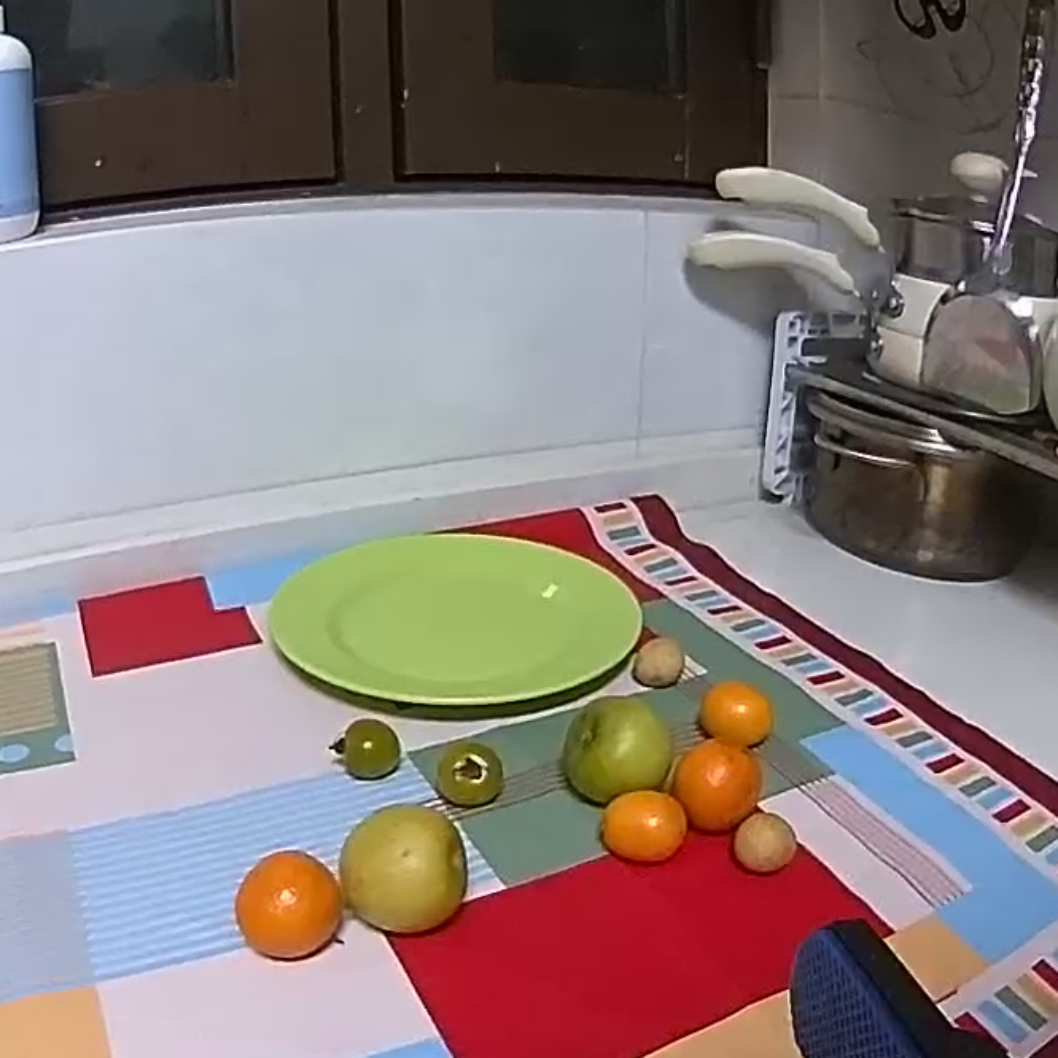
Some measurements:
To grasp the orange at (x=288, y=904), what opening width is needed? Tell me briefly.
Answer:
The orange at (x=288, y=904): about 3.8 centimeters.
